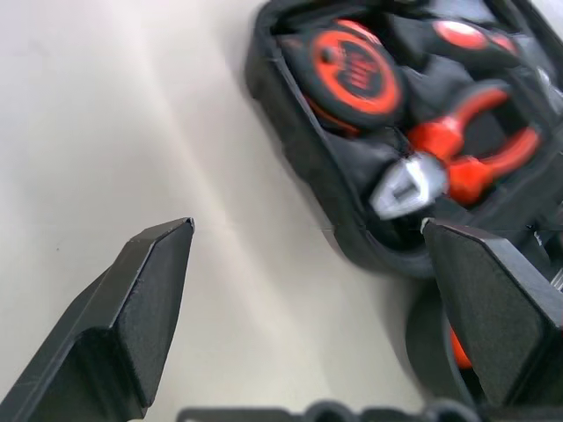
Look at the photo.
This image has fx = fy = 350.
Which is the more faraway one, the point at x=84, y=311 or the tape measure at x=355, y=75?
The tape measure at x=355, y=75 is farther.
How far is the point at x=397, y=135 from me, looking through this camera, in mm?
163mm from the camera.
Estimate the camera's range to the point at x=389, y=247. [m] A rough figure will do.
The point at x=389, y=247 sits about 0.15m away.
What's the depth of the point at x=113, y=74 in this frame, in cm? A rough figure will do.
Maybe 14cm.
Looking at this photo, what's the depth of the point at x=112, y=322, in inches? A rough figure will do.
The point at x=112, y=322 sits about 2in away.
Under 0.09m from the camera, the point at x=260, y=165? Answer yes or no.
No.
